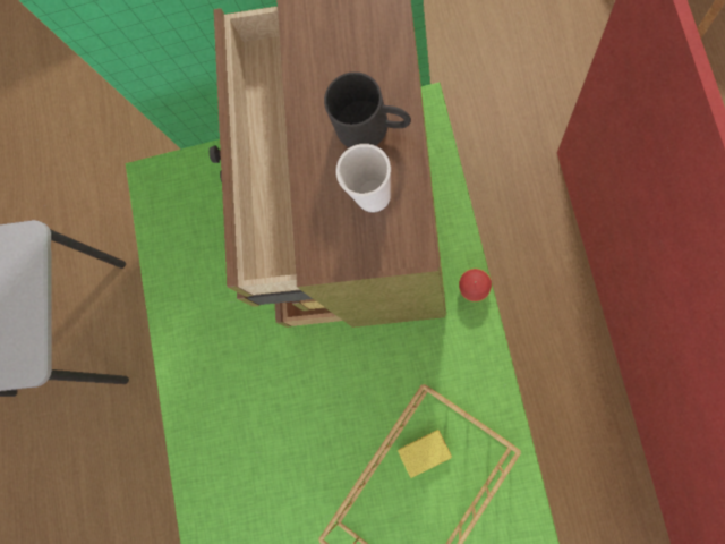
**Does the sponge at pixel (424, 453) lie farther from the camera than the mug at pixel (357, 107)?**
Yep.

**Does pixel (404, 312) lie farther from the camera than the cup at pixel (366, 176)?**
Yep.

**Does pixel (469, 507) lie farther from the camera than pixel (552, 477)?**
Nope.

